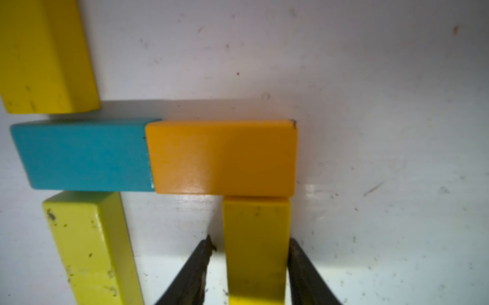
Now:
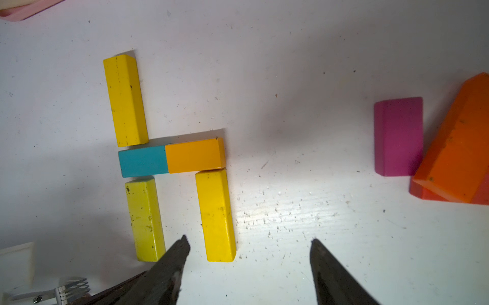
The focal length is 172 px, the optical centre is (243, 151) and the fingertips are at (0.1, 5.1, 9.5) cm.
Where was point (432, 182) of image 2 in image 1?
out of view
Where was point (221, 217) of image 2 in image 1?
[274, 290]
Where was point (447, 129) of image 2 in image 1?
out of view
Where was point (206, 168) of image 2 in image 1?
[254, 193]
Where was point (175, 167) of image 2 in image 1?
[172, 181]
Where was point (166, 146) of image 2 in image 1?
[149, 127]
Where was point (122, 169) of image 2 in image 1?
[29, 171]
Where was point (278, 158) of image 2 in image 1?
[407, 181]
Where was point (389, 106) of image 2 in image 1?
out of view
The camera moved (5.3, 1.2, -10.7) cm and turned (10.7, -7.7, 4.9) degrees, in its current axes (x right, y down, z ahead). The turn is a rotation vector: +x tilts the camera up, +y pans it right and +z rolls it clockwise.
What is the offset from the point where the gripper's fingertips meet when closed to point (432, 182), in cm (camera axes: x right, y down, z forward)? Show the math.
In image 1: out of view, so can't triangulate
Estimated depth ≈ 12.5 cm
Right of the camera ≈ 13.8 cm
Down from the camera ≈ 2.1 cm
Offset = (right, down, depth) − fingertips = (13.8, 2.1, 12.5) − (0.1, 5.1, 9.5) = (13.7, -3.0, 3.0) cm
Would the fingertips close on that exact spot? no
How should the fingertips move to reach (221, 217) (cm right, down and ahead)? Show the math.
In image 1: (274, 290)
Lens distortion: small
Corrected for the turn = (274, 290) rotated by (-10.7, 7.7, -4.9) degrees = (324, 357)
Disparity in y = 357 − 217 = 140 px
Pixels from centre = 357 − 151 = 206 px
Depth = (focal length × move down − pixels from centre × move ahead) ÷ disparity = (172 × 1.2 − 206 × (-10.7)) ÷ 140 = (206.4 − (-2204.2)) ÷ 140 = 2410.6 ÷ 140 = 17.2 cm
Right of the camera ≈ -2.3 cm
Down from the camera ≈ 6.2 cm
Offset = (right, down, depth) − fingertips = (-2.3, 6.2, 17.2) − (0.1, 5.1, 9.5) = (-2.4, 1.1, 7.7) cm
Would the fingertips close on that exact spot? no
